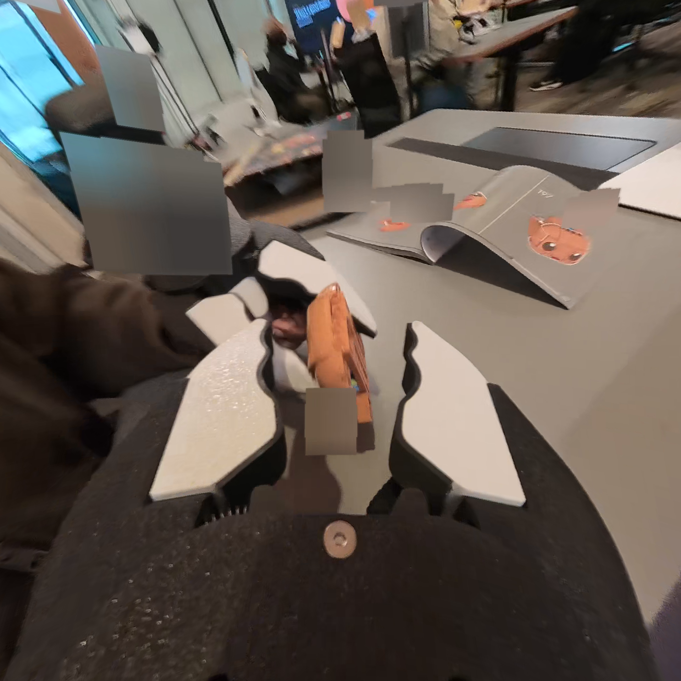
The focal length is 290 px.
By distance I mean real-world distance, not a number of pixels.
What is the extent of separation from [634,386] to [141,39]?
18.601 ft

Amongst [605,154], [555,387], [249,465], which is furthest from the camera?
[605,154]

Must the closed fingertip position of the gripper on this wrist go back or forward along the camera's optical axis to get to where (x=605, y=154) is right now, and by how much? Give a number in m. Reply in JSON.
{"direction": "forward", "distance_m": 0.215}

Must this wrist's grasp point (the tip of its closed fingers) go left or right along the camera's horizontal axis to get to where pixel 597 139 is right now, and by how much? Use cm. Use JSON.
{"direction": "right", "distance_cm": 35.1}

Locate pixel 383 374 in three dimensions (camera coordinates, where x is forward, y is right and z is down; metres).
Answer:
(0.239, 0.036, 0.028)

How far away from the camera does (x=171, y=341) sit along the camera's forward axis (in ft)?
0.931

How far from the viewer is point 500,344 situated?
226 millimetres

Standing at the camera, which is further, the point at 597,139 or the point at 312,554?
the point at 597,139

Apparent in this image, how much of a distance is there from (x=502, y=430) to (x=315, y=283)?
12.0 centimetres

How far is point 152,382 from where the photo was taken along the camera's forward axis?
1.027ft

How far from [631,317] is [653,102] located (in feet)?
11.202

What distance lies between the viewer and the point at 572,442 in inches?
6.66

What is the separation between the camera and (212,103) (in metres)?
4.967

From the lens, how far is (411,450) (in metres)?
0.070

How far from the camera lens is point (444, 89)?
2005 millimetres

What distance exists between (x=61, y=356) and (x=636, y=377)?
0.467 meters

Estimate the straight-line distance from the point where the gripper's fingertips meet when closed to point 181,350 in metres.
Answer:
0.216

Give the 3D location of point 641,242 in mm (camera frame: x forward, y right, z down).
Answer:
(252, 265, -87)

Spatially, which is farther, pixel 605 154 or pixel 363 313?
pixel 605 154

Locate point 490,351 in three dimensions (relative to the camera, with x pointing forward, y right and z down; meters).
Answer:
(0.225, 0.118, 0.009)

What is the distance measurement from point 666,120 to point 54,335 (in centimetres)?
75.3

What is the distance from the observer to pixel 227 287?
18.8 cm

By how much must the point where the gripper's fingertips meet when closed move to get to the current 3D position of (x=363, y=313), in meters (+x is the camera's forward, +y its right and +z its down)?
(0.011, 0.013, -0.006)

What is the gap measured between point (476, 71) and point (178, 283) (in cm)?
396.7

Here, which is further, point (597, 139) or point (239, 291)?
point (597, 139)

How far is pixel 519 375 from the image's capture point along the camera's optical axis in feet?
0.673

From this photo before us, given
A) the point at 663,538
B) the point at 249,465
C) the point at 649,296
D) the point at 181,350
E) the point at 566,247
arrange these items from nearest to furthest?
the point at 249,465 → the point at 663,538 → the point at 649,296 → the point at 566,247 → the point at 181,350
